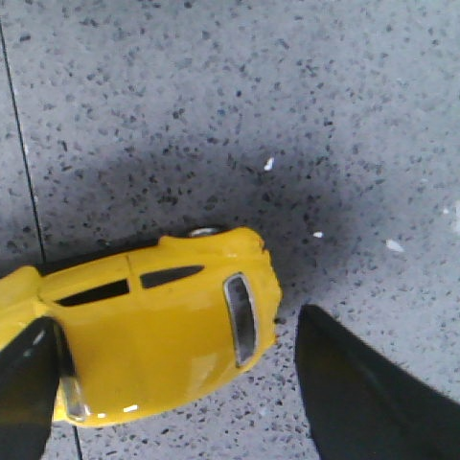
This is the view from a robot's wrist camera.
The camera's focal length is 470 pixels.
To face the yellow beetle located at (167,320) head-on, the hand should translate 0.5 cm to the left and 0.7 cm up.
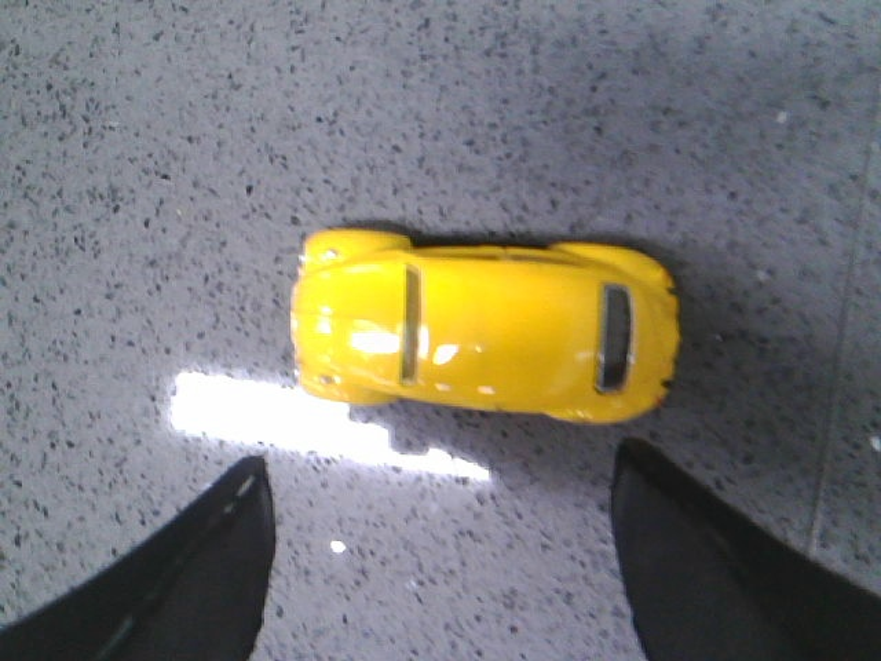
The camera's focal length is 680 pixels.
To face the yellow beetle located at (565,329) head-on, the hand should translate 2.8 cm to the right and 1.0 cm up.
